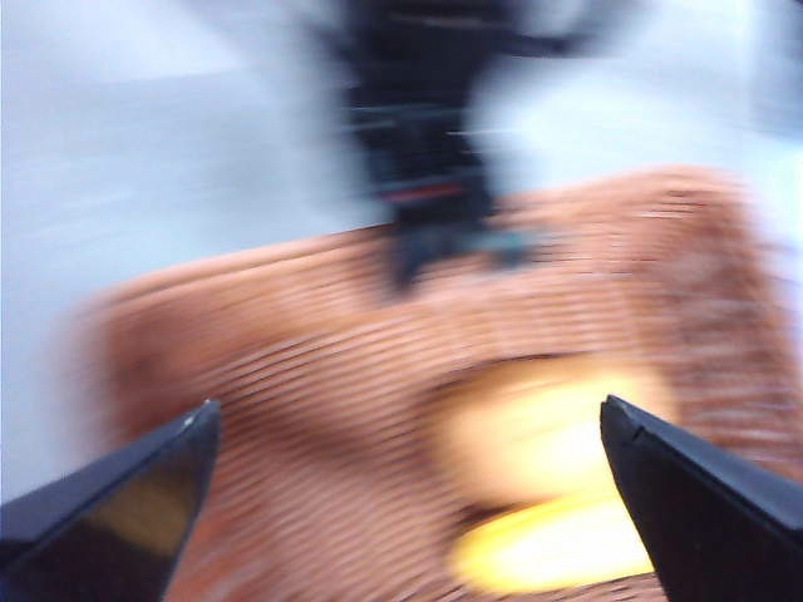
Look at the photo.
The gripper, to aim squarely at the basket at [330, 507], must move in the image down.
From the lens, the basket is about 26.9 cm away.
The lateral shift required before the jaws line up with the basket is 3.8 cm left.
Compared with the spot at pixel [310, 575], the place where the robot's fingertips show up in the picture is higher.
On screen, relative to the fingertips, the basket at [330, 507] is lower.
